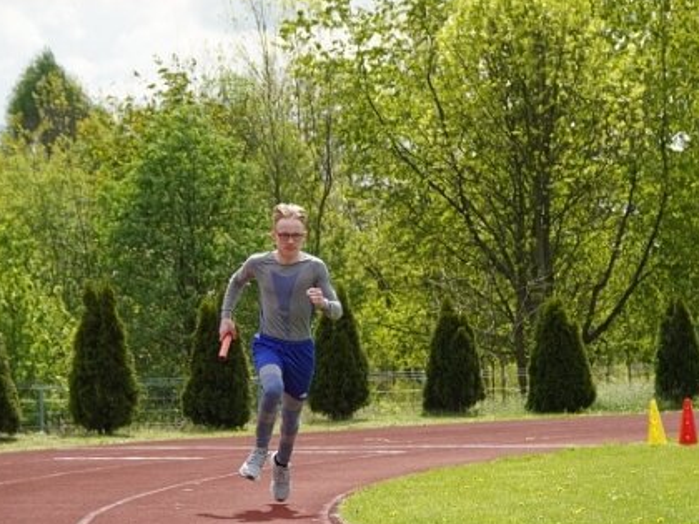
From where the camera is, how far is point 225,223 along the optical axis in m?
56.2

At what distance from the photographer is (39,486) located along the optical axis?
20111 millimetres

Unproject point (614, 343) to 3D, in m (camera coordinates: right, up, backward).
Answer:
(9.02, -2.77, -63.57)

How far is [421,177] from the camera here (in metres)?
50.1

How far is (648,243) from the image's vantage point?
5239cm

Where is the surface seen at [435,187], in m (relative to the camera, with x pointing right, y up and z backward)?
(2.28, 2.00, -49.83)

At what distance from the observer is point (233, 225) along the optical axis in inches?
2210

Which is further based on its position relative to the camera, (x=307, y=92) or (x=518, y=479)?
(x=307, y=92)

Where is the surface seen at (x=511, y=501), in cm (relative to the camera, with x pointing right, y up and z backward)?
(141, -209, -1628)

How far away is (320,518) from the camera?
50.8ft

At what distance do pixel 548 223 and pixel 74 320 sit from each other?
1408 centimetres

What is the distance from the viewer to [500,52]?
4684cm

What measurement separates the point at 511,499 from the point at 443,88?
32.7 meters

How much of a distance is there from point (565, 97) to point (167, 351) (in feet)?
52.3

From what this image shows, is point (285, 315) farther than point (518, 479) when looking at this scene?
No

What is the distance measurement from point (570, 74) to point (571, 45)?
776 millimetres

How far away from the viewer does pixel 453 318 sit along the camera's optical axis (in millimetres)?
39096

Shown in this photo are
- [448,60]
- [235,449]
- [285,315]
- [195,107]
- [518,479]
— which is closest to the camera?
[285,315]

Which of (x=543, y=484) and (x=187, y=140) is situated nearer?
(x=543, y=484)

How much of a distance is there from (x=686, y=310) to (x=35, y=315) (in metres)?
16.8

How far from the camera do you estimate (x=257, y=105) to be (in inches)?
2478

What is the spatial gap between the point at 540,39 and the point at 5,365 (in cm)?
1950

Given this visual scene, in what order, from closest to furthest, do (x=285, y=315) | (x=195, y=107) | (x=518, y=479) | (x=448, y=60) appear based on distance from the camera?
(x=285, y=315) < (x=518, y=479) < (x=448, y=60) < (x=195, y=107)
